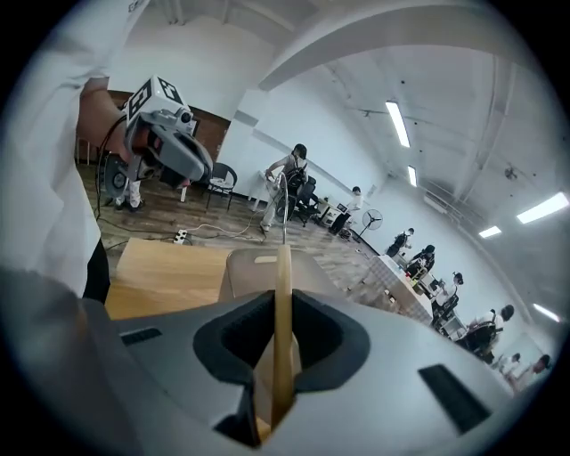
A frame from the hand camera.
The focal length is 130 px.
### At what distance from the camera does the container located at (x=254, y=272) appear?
roughly 0.26 meters

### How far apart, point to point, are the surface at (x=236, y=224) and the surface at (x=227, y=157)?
roughly 1.26 meters

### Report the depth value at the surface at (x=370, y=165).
roughly 3.66 meters

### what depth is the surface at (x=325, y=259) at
roughly 2.47 meters

